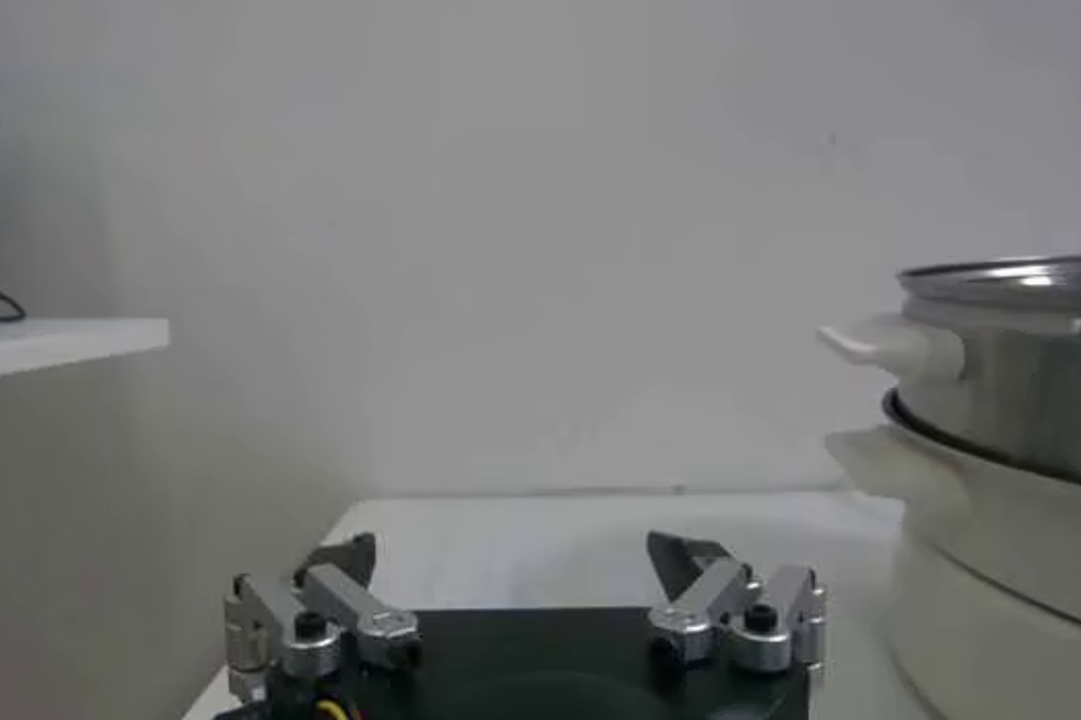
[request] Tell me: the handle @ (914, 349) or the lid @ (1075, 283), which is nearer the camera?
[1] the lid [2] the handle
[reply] [1]
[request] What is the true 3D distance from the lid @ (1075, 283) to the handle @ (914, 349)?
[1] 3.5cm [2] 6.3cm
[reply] [2]
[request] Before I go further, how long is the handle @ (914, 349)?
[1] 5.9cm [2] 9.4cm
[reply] [1]
